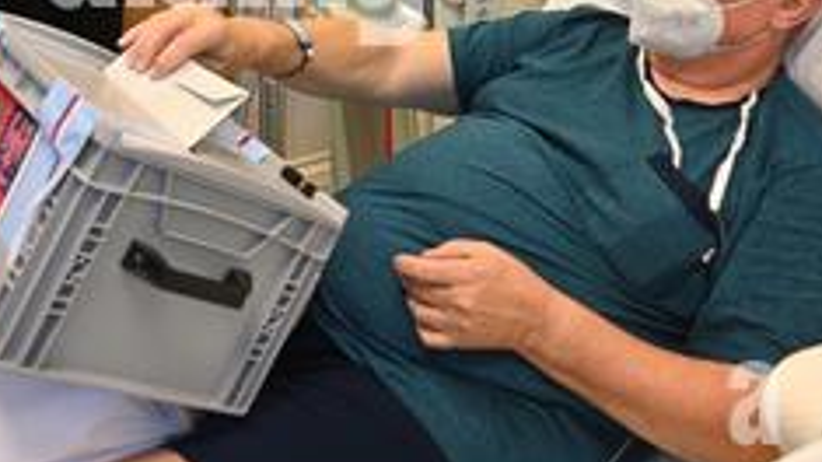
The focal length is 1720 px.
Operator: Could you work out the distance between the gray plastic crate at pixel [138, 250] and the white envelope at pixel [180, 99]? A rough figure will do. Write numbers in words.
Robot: Twenty-three centimetres
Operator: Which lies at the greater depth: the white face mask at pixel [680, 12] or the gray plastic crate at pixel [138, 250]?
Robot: The white face mask
